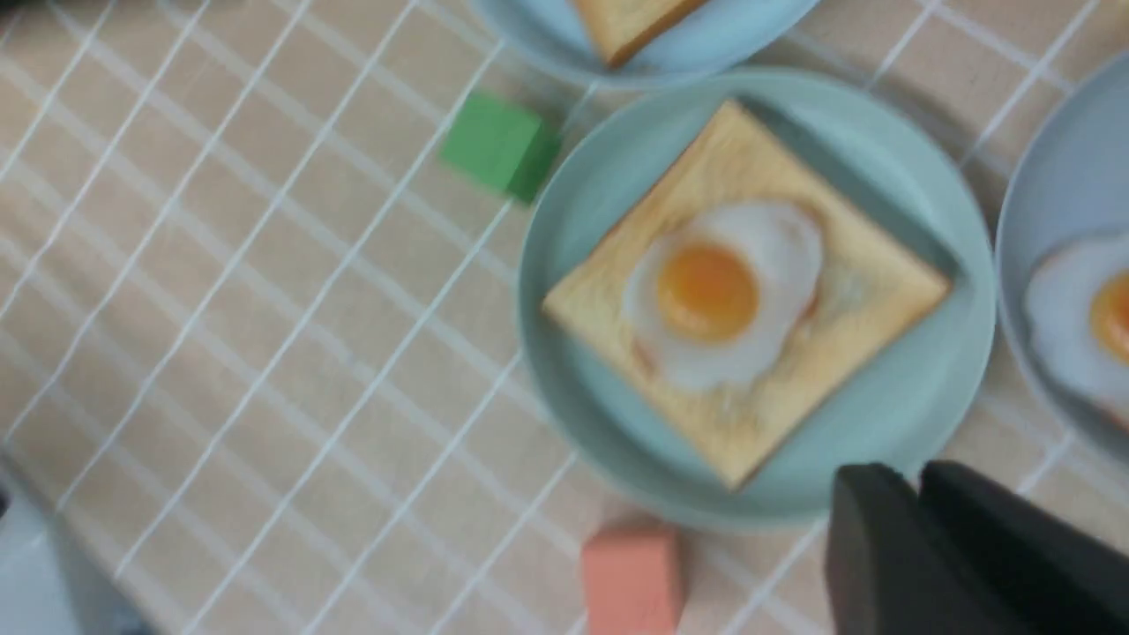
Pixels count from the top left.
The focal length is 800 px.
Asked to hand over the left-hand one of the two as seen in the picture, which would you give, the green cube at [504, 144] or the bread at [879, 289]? The green cube.
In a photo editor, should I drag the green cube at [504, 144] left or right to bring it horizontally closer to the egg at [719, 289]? Right.
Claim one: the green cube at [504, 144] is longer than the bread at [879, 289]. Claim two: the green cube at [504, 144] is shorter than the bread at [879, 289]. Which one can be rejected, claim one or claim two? Claim one.
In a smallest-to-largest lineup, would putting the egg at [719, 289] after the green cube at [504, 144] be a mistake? No.
